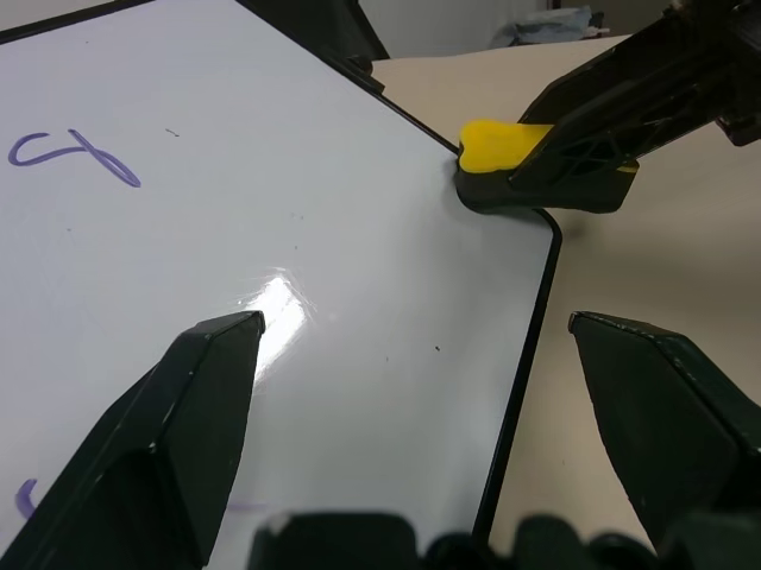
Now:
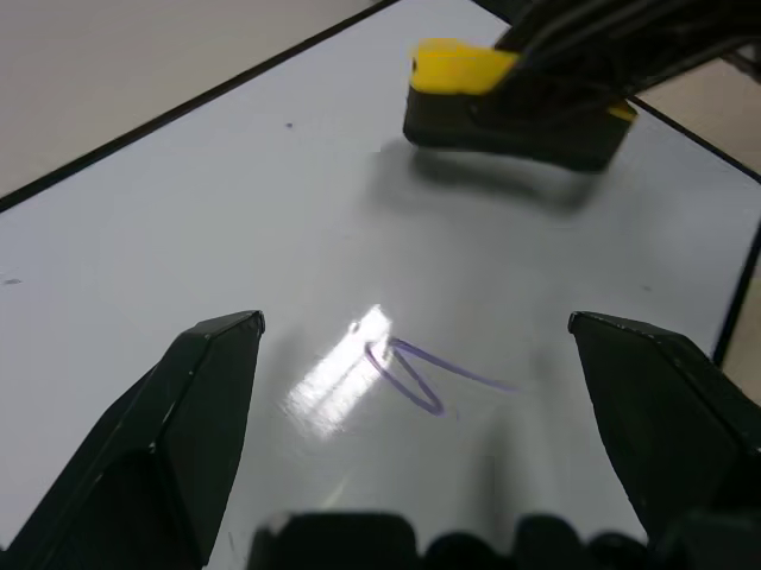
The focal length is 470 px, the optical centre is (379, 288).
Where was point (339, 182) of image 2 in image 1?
[55, 223]
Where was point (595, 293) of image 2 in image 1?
[386, 345]
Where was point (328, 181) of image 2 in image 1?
[37, 222]
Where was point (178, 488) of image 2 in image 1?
on the gripper
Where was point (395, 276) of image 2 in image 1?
[126, 348]
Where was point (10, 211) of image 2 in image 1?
out of view
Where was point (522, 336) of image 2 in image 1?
[297, 410]
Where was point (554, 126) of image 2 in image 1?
moved
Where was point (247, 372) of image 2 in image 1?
on the gripper
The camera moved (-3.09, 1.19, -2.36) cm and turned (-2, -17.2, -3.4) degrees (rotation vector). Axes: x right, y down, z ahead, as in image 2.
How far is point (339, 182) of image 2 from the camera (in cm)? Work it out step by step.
In image 1: (55, 223)
Lens distortion: small
Without the rotation = (55, 223) rotated by (2, 17.2, 3.4) degrees = (235, 203)
Shift in x = 235 - 339 = -104 px
Pixels from centre = 235 - 379 = -144 px
Depth = (focal length * move right - pixels from centre * move ahead) / shift = (470 * (-3.09) - (-144) * (-2.36)) / (-104) = (-1452.3 - 339.84) / (-104) = -1792.14 / (-104) = 17.2 cm
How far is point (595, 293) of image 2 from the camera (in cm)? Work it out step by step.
In image 1: (386, 345)
Lens distortion: small
Without the rotation = (386, 345) rotated by (2, 17.2, 3.4) degrees = (529, 335)
Shift in x = 529 - 595 = -66 px
Pixels from centre = 529 - 379 = 150 px
Depth = (focal length * move right - pixels from centre * move ahead) / shift = (470 * (-3.09) - 150 * (-2.36)) / (-66) = (-1452.3 - (-354)) / (-66) = -1098.3 / (-66) = 16.6 cm
